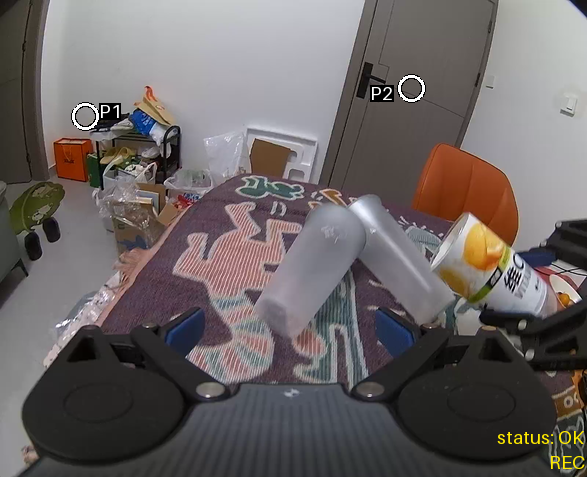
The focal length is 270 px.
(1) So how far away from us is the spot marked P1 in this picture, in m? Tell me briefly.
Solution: 1.49 m, roughly.
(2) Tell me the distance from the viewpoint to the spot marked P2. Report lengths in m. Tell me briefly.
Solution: Maybe 1.33 m.
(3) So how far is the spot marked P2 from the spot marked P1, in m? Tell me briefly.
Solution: Straight line: 2.32 m.
